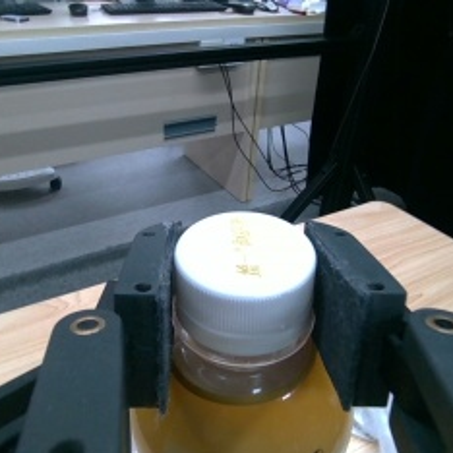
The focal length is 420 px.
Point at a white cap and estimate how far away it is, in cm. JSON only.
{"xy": [244, 254], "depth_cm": 8.6}
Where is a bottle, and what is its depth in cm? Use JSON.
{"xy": [256, 413], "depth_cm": 7.8}
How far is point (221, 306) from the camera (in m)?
0.08
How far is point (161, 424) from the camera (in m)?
0.08
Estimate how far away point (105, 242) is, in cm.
158.0
